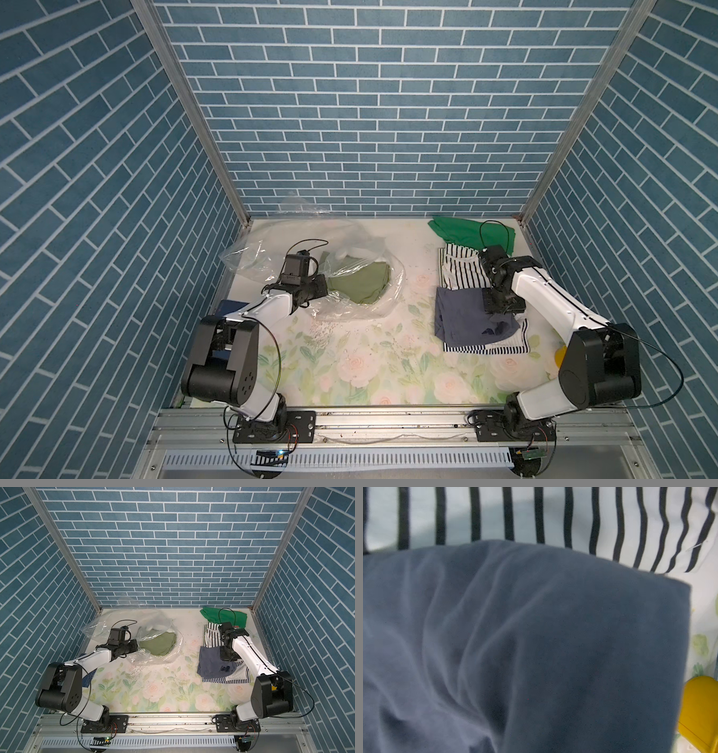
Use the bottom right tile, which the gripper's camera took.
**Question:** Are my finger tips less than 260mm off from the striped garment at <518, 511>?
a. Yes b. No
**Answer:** a. Yes

